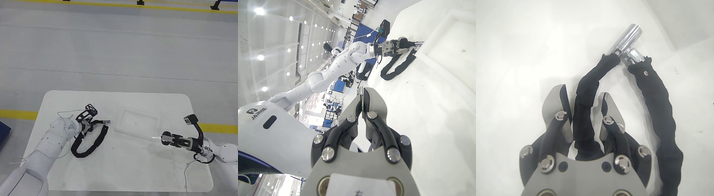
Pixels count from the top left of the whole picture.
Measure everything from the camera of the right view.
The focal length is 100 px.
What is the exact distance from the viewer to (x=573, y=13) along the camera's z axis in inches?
4.87

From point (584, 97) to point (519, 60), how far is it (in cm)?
10.5

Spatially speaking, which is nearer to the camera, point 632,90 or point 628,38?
point 628,38

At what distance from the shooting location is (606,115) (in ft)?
0.318

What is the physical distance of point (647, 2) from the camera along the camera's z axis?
126 millimetres

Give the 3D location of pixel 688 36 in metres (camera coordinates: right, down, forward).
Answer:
(0.121, -0.079, 0.128)

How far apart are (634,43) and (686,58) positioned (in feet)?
0.242

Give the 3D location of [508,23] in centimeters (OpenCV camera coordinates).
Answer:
(-11.8, -10.2, 11.9)

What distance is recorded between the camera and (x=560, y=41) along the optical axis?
0.127 m

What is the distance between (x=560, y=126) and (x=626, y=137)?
0.051 meters

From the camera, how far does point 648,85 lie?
0.120 m

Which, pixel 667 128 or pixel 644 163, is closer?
pixel 644 163

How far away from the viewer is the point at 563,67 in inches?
5.14

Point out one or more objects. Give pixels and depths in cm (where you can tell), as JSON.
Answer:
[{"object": "lock cylinder", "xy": [628, 39], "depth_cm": 11.5}, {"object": "black-sleeved chain lock", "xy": [658, 103]}]

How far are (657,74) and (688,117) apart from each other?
75 millimetres

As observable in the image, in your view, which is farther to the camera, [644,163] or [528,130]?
[528,130]

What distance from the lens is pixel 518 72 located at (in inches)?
5.02

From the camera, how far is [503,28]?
0.392ft
